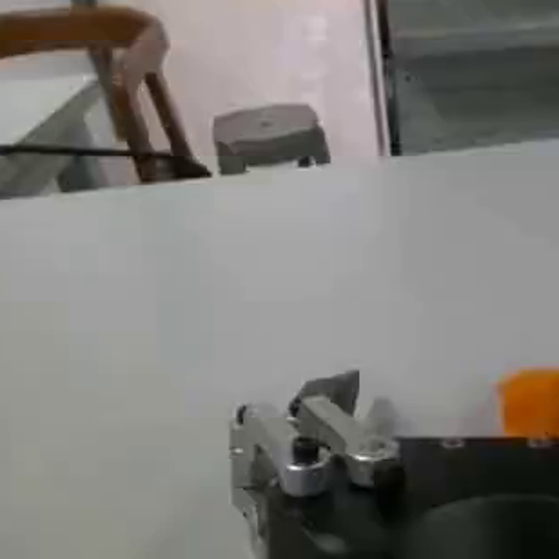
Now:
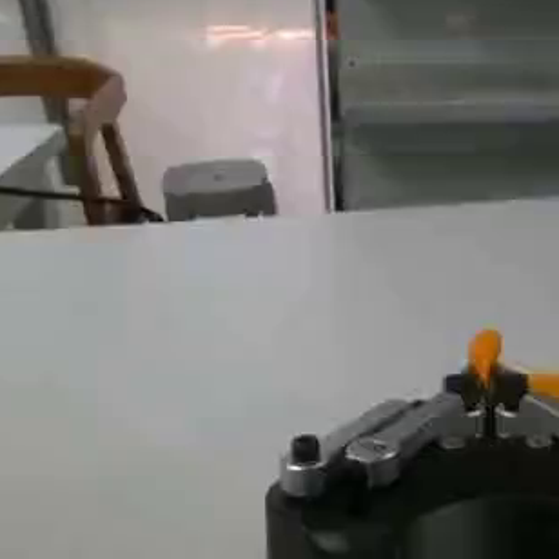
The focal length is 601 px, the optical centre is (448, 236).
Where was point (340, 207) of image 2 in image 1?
[396, 150]
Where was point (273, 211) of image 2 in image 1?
[324, 158]
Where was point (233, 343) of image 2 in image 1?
[283, 329]
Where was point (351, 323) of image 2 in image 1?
[425, 299]
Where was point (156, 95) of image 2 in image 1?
[199, 40]
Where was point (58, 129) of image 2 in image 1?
[91, 83]
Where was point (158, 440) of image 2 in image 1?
[193, 468]
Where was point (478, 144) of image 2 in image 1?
[538, 74]
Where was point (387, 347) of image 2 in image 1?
[474, 330]
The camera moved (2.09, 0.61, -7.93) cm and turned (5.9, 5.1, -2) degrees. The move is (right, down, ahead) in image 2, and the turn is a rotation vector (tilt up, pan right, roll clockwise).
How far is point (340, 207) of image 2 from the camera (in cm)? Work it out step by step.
In image 1: (396, 150)
Lens distortion: small
With the camera's turn undone = (396, 150) rotated by (-5.9, -5.1, 2) degrees = (344, 209)
Disparity in x = 344 - 340 = 4 px, too small to triangulate
Depth ~ 114.9 cm
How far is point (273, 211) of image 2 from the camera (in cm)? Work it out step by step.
In image 1: (324, 158)
Lens distortion: small
With the camera's turn undone = (324, 158) rotated by (-5.9, -5.1, 2) degrees = (270, 214)
Disparity in x = 270 - 273 = -3 px, too small to triangulate
Depth ~ 149.9 cm
